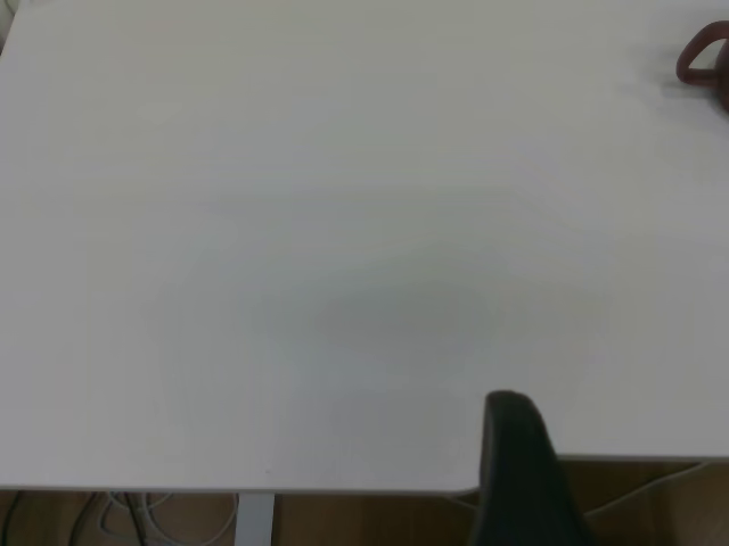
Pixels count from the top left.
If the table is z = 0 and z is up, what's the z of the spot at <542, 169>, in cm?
0.0
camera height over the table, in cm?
46.5
